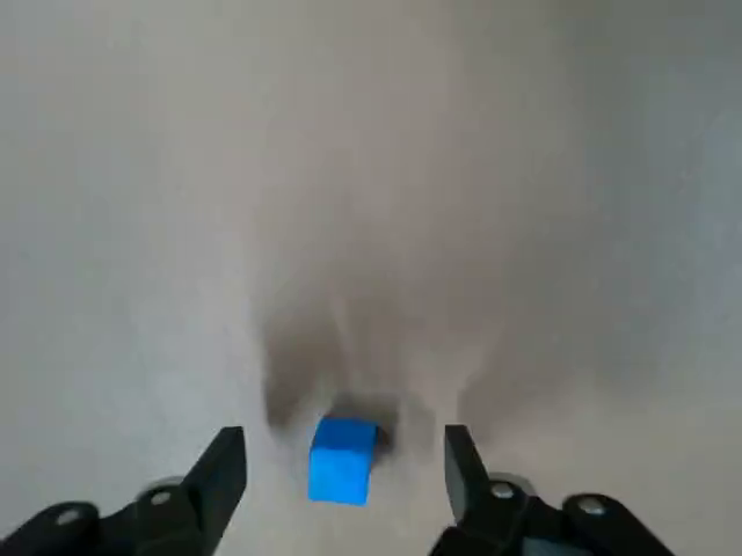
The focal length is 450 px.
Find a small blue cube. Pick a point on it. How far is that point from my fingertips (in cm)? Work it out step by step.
Where the fingertips would meet: pixel (347, 437), depth ≈ 15.6 cm
Small blue cube: pixel (342, 461), depth ≈ 13.6 cm
Ahead = object depth - fingertip depth = 13.6 - 15.6 = -2.0 cm
Right of the fingertips ≈ -0.1 cm
Down from the fingertips ≈ 0.0 cm
Distance = √(ahead² + right² + down²) = √((-2.0)² + (-0.1)² + 0.0²) = 2.0 cm
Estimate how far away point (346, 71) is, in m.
0.141
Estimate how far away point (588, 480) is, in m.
0.156
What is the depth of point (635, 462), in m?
0.153
